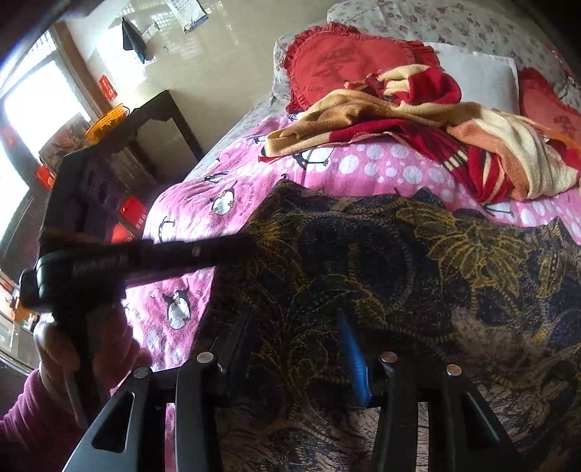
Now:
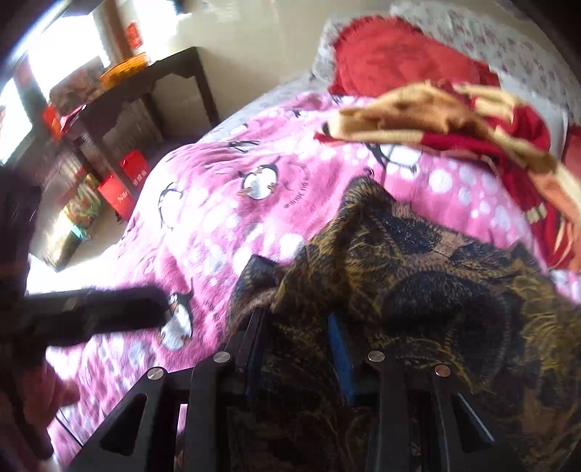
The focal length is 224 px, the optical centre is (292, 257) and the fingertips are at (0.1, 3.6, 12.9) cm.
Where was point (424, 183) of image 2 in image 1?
[334, 170]
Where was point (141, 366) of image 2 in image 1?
[156, 349]
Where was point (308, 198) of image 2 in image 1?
[253, 205]
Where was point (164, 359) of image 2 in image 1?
[172, 337]
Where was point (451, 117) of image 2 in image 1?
[349, 110]
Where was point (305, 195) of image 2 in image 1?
[252, 204]
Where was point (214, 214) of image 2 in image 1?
[196, 231]
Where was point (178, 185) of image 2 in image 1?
[170, 217]
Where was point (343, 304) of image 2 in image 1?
[271, 257]
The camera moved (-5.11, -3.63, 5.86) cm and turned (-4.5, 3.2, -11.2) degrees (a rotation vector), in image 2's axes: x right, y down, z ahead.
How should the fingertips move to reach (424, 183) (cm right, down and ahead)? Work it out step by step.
Same point in image 1: (334, 170)
Lens distortion: too large to triangulate
Depth ≈ 13.9 cm
Right of the camera ≈ 9.8 cm
Down from the camera ≈ -5.5 cm
Offset = (right, down, depth) − fingertips = (9.8, -5.5, 13.9) − (0.1, 3.6, 12.9) = (9.7, -9.1, 1.0) cm
Between the fingers? no
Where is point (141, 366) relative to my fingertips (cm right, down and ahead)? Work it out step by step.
Same point in image 1: (156, 349)
Lens distortion: too large to triangulate
Depth ≈ 13.5 cm
Right of the camera ≈ -12.3 cm
Down from the camera ≈ 8.9 cm
Offset = (right, down, depth) − fingertips = (-12.3, 8.9, 13.5) − (0.1, 3.6, 12.9) = (-12.4, 5.3, 0.6) cm
Between the fingers? no
